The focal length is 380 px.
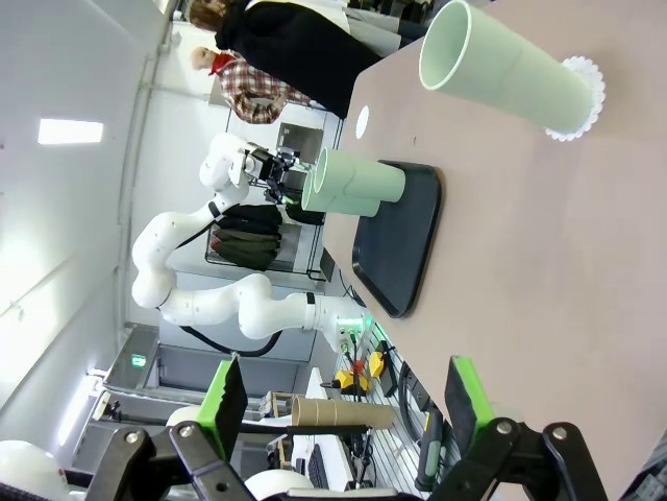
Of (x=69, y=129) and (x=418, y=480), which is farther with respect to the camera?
(x=69, y=129)

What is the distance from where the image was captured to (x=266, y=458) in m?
3.460

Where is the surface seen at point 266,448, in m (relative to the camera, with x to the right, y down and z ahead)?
(-0.681, 1.798, 3.361)

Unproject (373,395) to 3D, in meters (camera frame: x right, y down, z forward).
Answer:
(0.109, 0.379, 1.049)

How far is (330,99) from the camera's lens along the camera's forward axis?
73.64 inches

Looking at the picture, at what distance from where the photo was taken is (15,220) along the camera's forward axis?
1.902 meters

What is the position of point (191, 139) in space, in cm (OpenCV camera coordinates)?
(-169.6, -146.3, 405.2)

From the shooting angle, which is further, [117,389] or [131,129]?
[131,129]

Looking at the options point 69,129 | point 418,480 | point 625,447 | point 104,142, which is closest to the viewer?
point 625,447

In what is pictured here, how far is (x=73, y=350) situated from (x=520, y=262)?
12.700 feet

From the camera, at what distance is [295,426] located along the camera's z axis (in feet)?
2.696

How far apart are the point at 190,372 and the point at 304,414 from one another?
15.833 feet

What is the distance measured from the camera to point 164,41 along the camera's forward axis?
11.753ft

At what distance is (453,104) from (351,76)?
1.429 metres

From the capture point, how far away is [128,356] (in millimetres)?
4483

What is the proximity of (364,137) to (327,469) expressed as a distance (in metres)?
1.032

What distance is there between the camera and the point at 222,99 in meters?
3.973

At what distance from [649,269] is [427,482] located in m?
0.584

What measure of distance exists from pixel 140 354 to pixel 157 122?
3.116m

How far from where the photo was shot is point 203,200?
14.117 feet

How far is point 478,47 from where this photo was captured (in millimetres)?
238

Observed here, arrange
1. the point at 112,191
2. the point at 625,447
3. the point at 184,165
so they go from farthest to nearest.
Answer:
the point at 184,165 > the point at 112,191 > the point at 625,447
